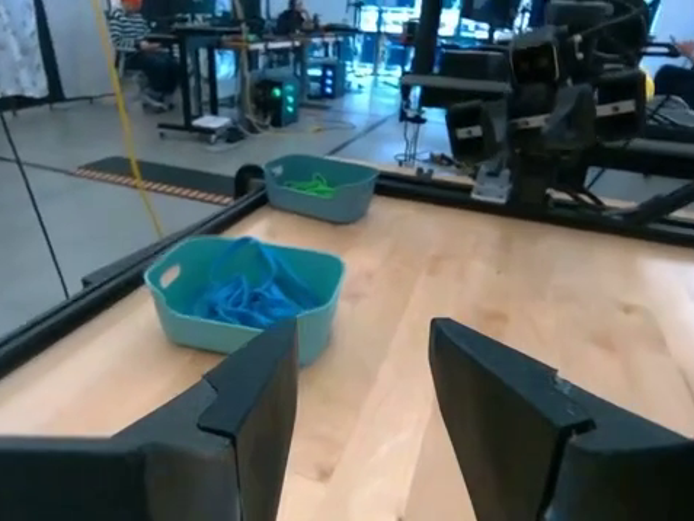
> Which sits in front relative to the camera, the spot at 547,467 or the spot at 188,90?
the spot at 547,467
> Say how much deeper the spot at 296,243 sits than the spot at 629,93. No need to be exact.
13 cm
> depth of the spot at 508,317
No need to be exact.
46 cm
> Let me check the distance from the spot at 547,467 to the spot at 233,64. No need to be exact.
531 cm
> How far back from the spot at 431,309 is the spot at 233,64 along the optical axis? No need to be exact.
435 cm
